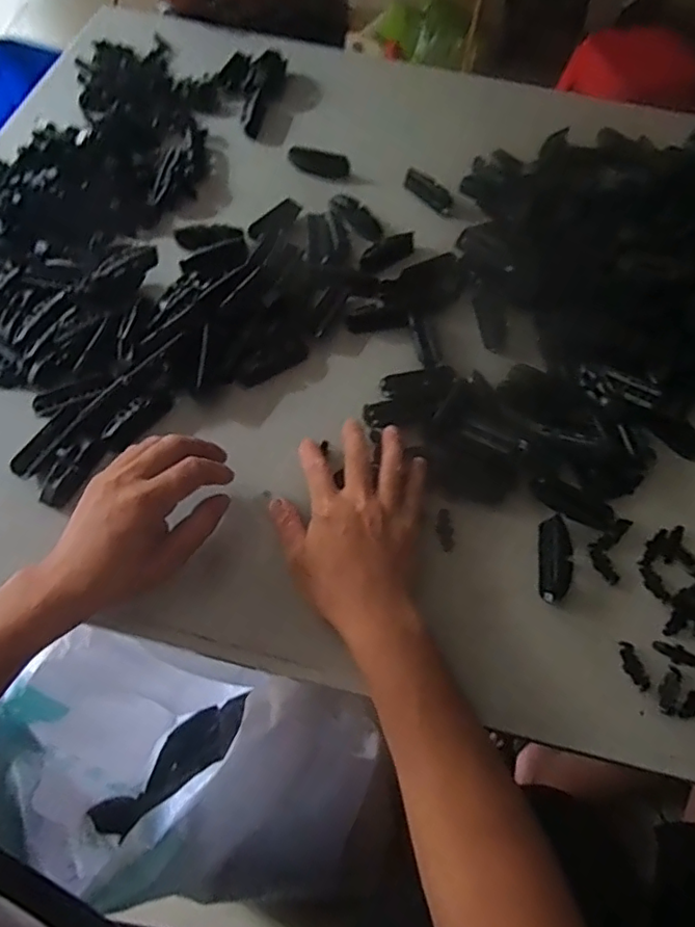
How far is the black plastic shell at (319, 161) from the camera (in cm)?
69.3
